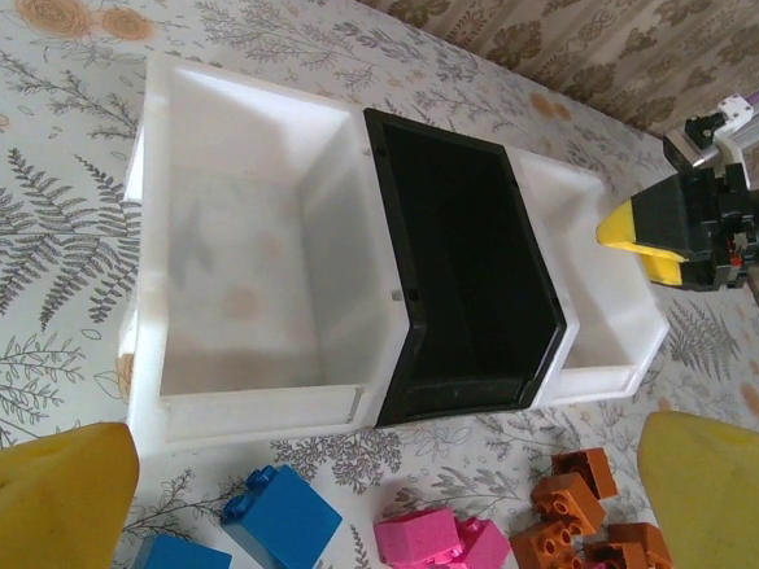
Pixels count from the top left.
### Which side of the blue lego at [282, 519], left or right as the camera sees it, would you poke so that it slides closer to the pink lego at [436, 537]?
Left

### If the gripper shifted slightly right, as seen from its camera, would its distance to the blue lego at [282, 519] become smaller or larger?
Larger

